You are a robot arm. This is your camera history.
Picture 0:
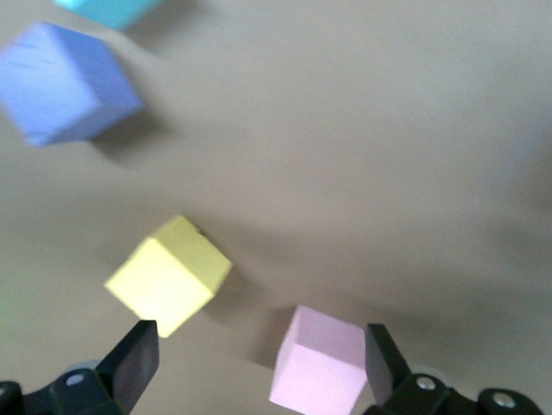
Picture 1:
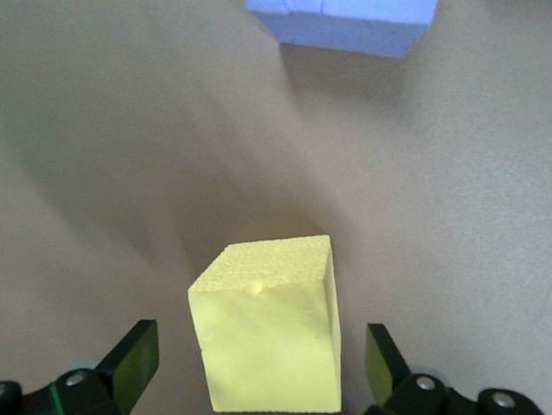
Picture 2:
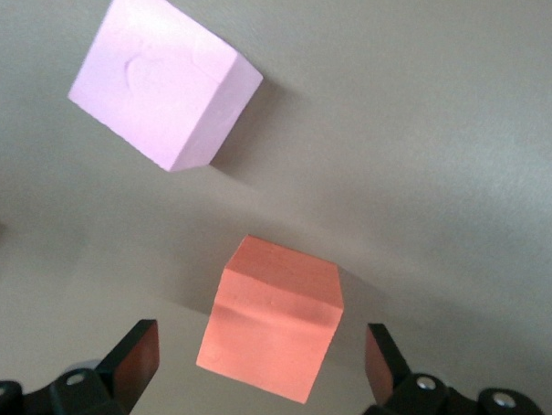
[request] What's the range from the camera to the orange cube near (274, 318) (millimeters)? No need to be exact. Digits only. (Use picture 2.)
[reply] 176
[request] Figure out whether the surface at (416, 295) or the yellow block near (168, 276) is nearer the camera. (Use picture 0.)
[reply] yellow block near (168, 276)
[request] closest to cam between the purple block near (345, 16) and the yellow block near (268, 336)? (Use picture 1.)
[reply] purple block
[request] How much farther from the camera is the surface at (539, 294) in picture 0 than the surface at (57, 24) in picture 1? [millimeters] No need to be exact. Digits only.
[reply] 95
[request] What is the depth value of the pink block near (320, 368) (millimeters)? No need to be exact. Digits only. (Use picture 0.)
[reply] 260
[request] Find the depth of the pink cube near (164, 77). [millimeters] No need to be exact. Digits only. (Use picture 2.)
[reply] 159
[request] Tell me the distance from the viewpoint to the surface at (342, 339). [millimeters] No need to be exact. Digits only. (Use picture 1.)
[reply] 206
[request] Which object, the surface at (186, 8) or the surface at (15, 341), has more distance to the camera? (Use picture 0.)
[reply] surface at (15, 341)
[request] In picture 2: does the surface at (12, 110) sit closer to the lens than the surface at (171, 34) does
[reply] no
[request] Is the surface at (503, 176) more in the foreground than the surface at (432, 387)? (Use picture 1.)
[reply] no
